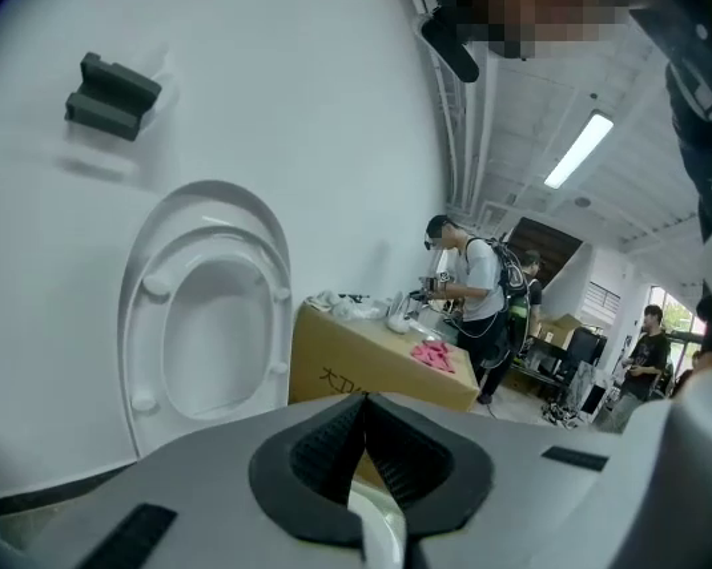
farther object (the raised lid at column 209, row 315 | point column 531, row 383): Point column 531, row 383.
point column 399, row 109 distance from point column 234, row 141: 46.4 inches.
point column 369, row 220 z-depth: 48.3 inches.
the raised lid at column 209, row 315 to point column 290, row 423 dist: 15.6 inches.
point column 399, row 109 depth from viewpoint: 42.5 inches.
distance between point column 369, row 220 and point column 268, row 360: 40.5 inches.
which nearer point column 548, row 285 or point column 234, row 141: Point column 234, row 141.
